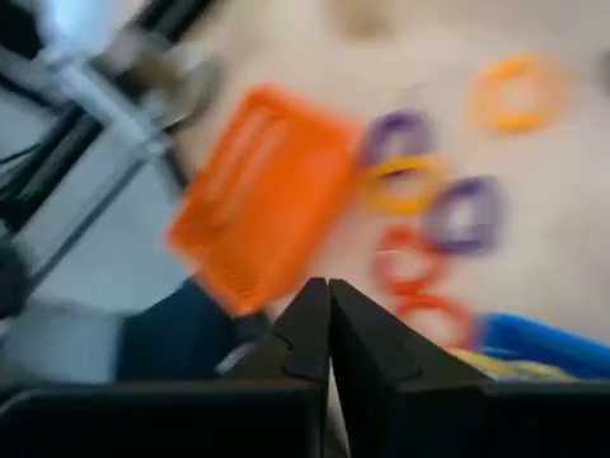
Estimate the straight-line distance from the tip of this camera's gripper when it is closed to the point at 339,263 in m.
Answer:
0.214

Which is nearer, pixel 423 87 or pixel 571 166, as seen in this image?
pixel 571 166

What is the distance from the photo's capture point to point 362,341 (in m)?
0.072

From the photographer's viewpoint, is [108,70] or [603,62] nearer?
[603,62]

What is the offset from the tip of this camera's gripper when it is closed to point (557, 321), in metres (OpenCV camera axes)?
(0.143, 0.037, 0.140)

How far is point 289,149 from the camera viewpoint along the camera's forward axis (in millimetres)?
362

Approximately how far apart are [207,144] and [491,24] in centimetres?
27.0

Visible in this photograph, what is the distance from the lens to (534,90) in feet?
0.923

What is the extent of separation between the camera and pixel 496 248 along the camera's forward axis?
0.273 meters

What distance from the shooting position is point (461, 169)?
0.294m

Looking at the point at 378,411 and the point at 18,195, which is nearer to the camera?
the point at 378,411

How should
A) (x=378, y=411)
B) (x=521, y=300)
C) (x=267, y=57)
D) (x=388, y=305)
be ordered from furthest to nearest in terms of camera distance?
(x=267, y=57)
(x=388, y=305)
(x=521, y=300)
(x=378, y=411)

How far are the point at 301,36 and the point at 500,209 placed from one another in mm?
242

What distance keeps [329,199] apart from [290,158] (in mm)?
87

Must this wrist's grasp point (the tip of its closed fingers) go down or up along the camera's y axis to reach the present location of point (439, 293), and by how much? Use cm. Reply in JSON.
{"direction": "down", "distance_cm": 2.6}

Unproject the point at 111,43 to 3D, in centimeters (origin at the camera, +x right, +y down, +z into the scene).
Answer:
(-16.9, -16.1, 35.1)

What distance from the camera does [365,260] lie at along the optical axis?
1.029 ft

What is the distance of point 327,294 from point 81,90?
0.438 m

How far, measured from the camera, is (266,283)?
28.7cm

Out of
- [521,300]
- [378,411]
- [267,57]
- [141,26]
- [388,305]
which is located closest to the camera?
[378,411]

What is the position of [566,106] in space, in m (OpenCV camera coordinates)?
(0.170, -0.080, 0.271)

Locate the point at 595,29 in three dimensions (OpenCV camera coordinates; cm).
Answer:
(19.0, -13.0, 27.2)

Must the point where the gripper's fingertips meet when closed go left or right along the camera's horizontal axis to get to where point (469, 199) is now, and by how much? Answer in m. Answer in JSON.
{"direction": "right", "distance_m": 0.106}

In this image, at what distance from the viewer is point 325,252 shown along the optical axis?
1.082 ft

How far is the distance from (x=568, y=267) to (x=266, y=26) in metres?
0.342

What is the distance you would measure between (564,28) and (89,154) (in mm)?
518

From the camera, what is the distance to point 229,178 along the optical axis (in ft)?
1.160
